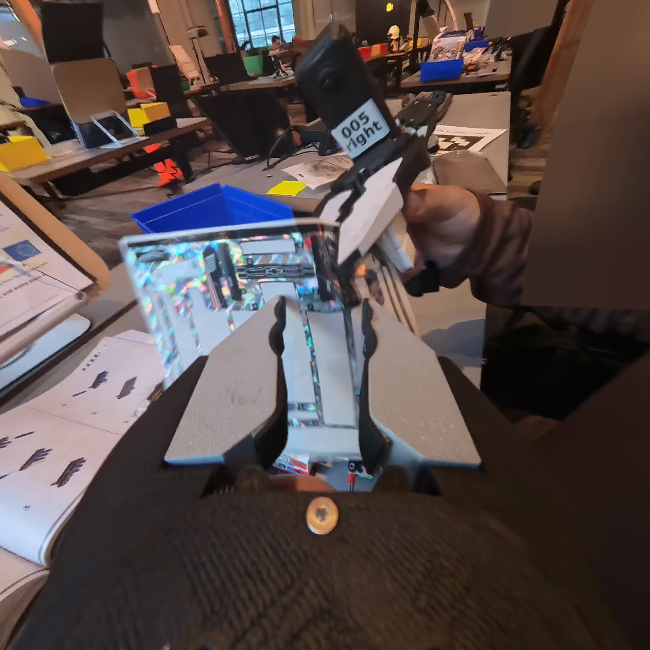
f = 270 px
**Distance of the spot at pixel [343, 196] from the lens?**
20.4 cm

**Need the closer of the spot at pixel [255, 206] and the spot at pixel [221, 76] to the camera.**
the spot at pixel [255, 206]

**What is the depth value of the spot at pixel [104, 197]?**
316.2 cm

**Is the spot at pixel [115, 201] in excess of 100 cm from the lens?**
yes

**In this picture, how far from the camera is the spot at pixel [441, 500]?**
5.3 cm

**In this picture, how far from the camera is the spot at pixel [515, 315]?**
107.2 cm

